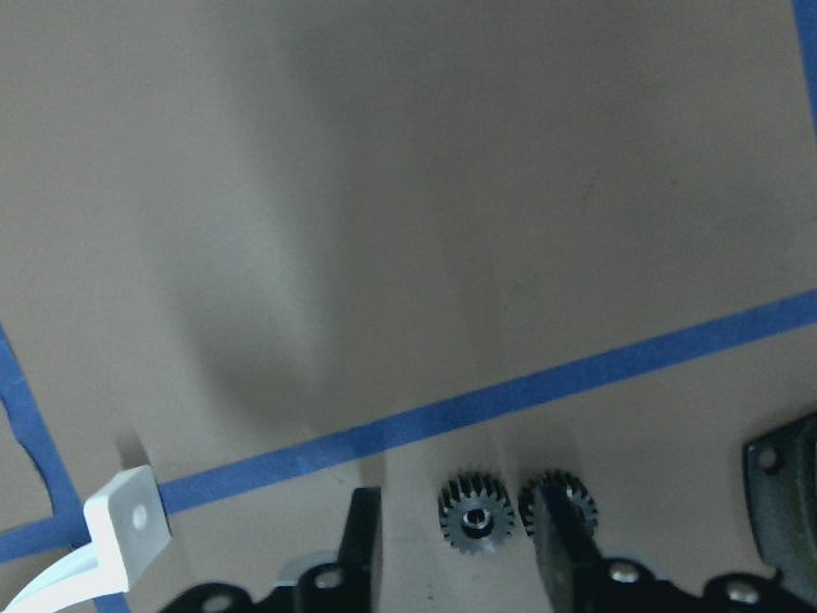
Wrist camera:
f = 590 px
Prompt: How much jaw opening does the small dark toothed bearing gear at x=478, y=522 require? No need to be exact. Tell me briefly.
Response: Something like 23 millimeters.

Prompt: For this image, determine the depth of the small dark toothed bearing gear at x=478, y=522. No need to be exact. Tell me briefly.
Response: The depth is 179 millimeters.

